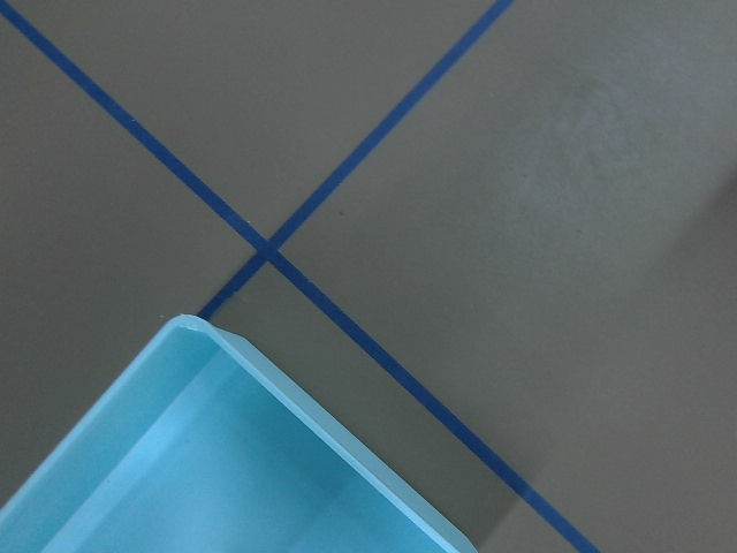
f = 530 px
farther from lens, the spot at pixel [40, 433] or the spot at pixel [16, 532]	the spot at pixel [40, 433]
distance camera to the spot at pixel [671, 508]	37.4 centimetres
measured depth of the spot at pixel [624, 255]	39.2 centimetres
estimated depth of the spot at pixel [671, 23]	41.2 centimetres
